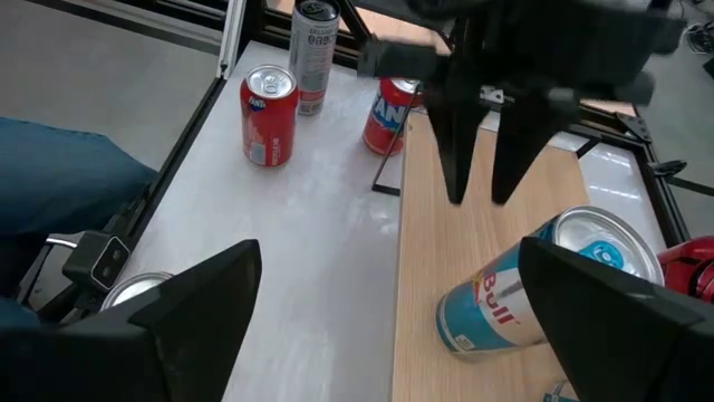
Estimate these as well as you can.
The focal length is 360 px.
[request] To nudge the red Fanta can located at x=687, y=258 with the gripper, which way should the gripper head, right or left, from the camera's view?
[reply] Right.
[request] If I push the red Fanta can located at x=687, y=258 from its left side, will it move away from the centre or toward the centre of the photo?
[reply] Away from the centre.
